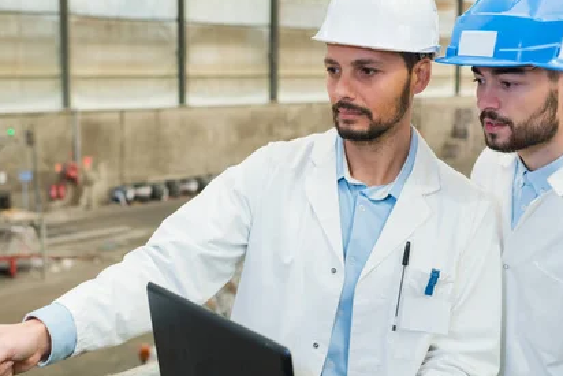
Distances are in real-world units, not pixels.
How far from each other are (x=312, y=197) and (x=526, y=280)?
64 cm

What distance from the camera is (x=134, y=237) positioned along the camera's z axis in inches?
358

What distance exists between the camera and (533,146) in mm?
2069

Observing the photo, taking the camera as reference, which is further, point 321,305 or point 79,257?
point 79,257

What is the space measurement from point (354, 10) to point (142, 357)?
2.95 meters

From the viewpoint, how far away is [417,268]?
1.83 m

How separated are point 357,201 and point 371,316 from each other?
1.05 ft

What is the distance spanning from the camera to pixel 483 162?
2.41 meters

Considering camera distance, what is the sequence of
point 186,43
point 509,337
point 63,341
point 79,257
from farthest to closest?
point 186,43 → point 79,257 → point 509,337 → point 63,341

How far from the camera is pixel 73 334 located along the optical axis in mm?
1635

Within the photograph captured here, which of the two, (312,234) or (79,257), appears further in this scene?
(79,257)

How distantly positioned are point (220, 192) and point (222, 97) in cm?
1074

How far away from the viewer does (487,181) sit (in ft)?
7.57

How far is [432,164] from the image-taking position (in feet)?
6.53

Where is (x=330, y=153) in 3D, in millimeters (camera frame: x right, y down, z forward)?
(135, -95, 2001)

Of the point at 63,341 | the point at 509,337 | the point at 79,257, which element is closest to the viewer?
the point at 63,341

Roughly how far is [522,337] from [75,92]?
959 cm

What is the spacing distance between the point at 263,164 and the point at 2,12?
887 cm

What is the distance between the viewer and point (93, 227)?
31.6 feet

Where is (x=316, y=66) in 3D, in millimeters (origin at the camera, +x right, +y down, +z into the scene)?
(679, -2368, 14021)

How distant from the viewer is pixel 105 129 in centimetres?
1077

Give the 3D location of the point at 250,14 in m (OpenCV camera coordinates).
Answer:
(-0.54, -3.06, 12.69)
